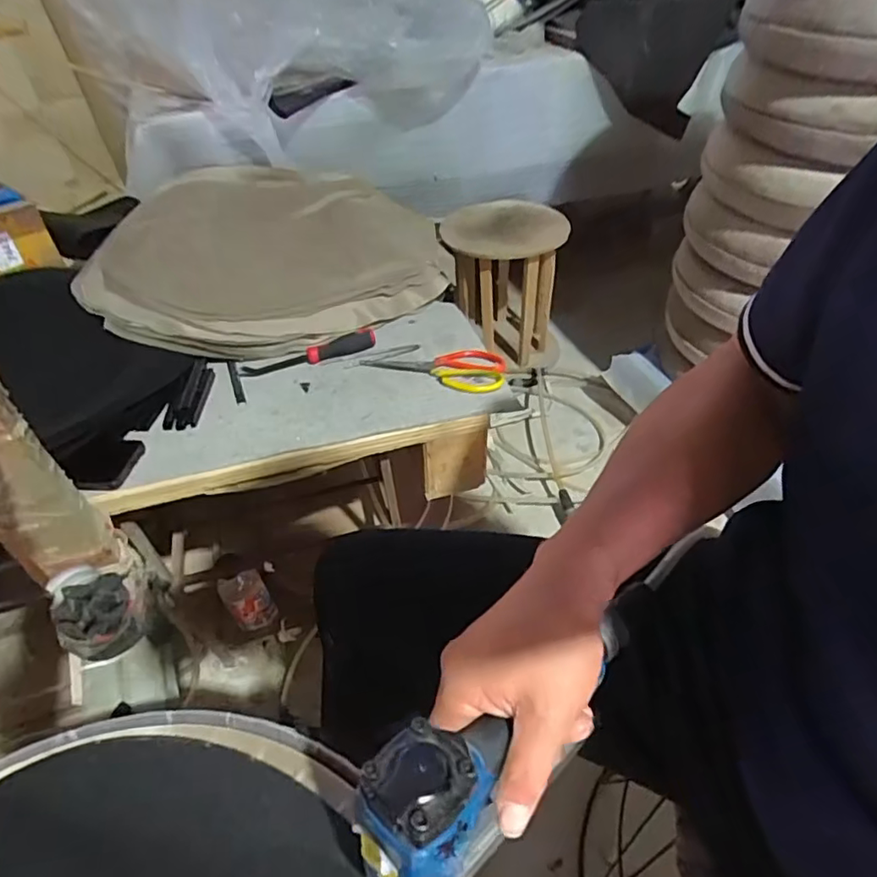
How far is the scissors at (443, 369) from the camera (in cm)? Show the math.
Opposite edges: (362, 364), (506, 364)
Real span across the line of sight ~ 20.4 cm
Apparent span = 506 - 362 = 144 px
Focal length ~ 580 px
Distance from the camera = focal length * real span / apparent span = 580 * 20.4 / 144 = 82.2 cm
